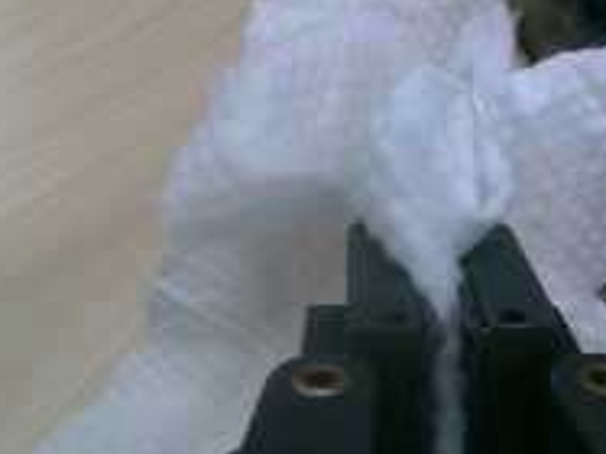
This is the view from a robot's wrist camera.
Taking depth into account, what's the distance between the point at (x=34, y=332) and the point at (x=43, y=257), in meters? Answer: 0.029 m
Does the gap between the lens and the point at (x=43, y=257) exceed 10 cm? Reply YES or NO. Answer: YES
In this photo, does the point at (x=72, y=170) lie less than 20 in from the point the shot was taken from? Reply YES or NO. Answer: YES
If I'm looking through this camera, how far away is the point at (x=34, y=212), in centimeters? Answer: 24.9 cm
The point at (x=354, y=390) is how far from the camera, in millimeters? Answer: 68 mm
